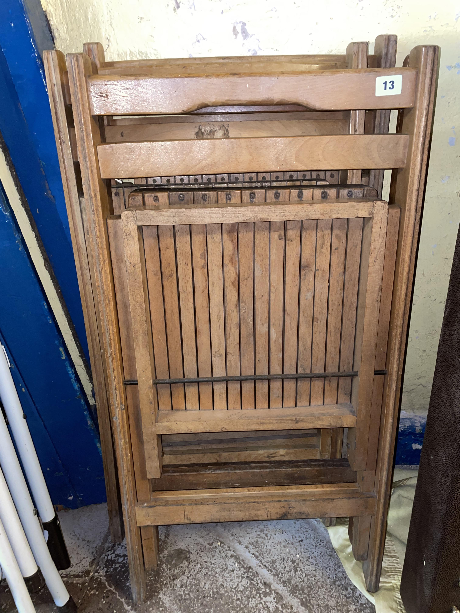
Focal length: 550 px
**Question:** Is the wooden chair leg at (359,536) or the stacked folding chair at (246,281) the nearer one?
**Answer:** The stacked folding chair

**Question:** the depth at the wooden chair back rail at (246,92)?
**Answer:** About 721 millimeters

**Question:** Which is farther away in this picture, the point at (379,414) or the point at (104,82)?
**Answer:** The point at (379,414)

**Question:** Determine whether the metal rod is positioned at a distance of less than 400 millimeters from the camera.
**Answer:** No

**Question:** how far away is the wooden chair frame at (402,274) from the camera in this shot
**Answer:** About 793 millimeters

